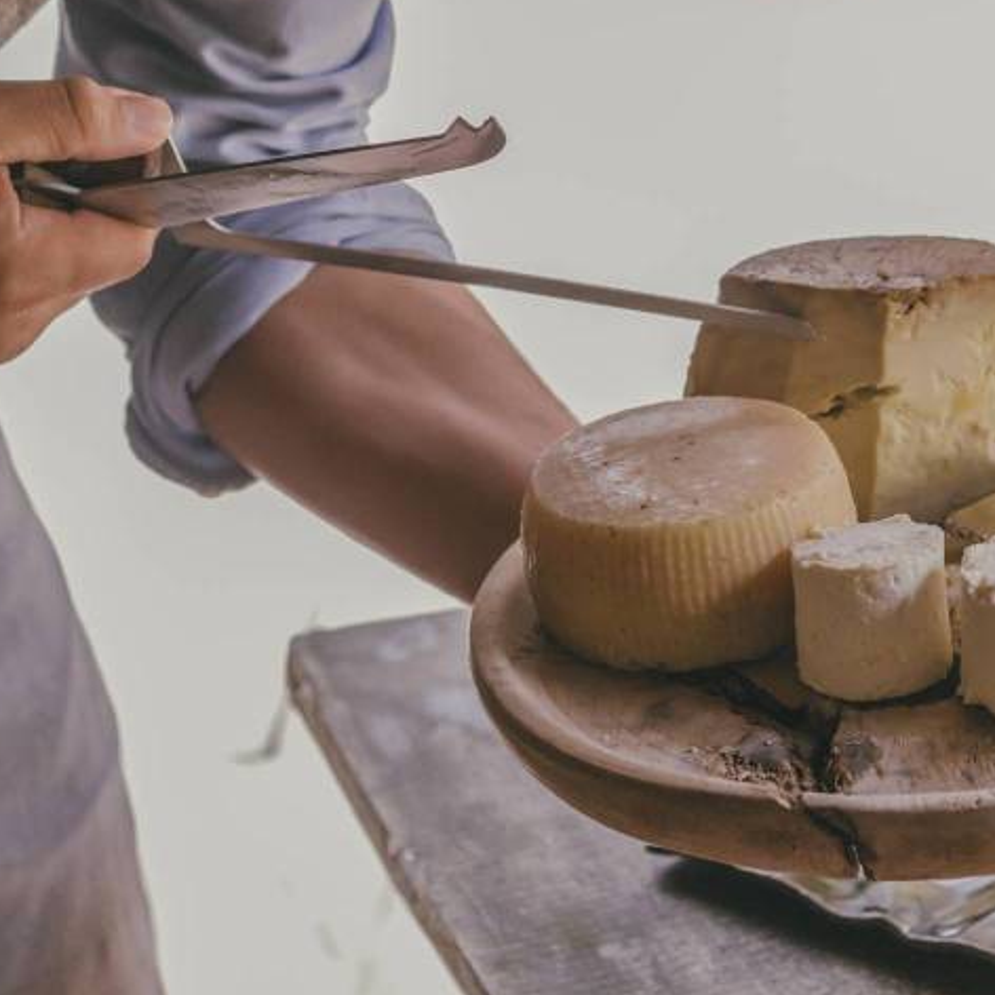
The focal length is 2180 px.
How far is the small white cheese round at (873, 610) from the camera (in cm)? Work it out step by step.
Edge pixels: (872, 521), (872, 705)
Physical size ≈ 7.5 cm
Size in the image = 705 − 521 = 184 px
Distance = focal length × physical size / size in the image = 2180 × 7.5 / 184 = 88.9 cm
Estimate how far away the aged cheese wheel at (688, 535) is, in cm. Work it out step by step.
Edge pixels: (522, 520), (857, 520)
Physical size ≈ 14.3 cm
Size in the image = 857 − 522 = 335 px
Distance = focal length × physical size / size in the image = 2180 × 14.3 / 335 = 93.1 cm
